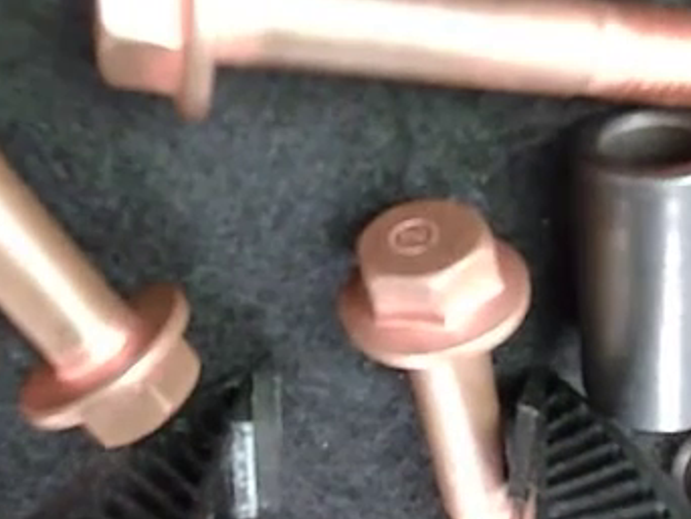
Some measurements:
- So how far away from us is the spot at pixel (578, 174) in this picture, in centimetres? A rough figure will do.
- 11 centimetres.
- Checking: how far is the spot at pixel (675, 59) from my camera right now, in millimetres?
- 109 millimetres.
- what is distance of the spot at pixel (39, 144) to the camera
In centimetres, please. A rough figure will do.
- 12 centimetres.
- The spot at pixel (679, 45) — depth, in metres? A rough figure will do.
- 0.11 metres.
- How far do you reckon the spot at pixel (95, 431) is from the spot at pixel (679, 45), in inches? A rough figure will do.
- 3 inches.
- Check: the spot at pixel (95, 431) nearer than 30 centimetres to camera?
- Yes.
